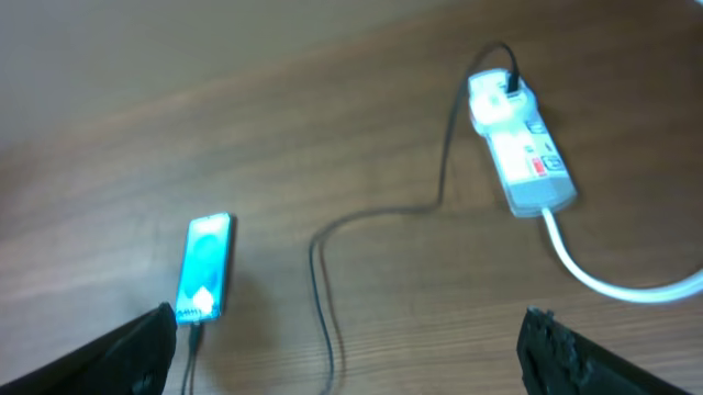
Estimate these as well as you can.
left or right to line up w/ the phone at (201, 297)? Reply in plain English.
For alignment with the phone at (201, 297), the direction of travel is left.

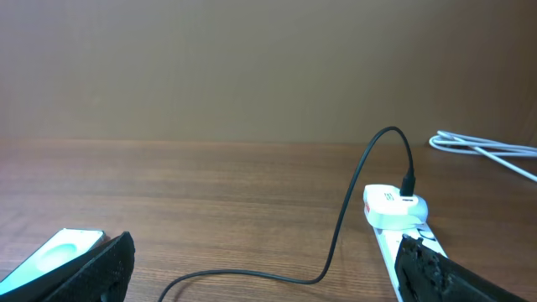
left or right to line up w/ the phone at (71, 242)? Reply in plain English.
For alignment with the phone at (71, 242), the direction of travel is left.

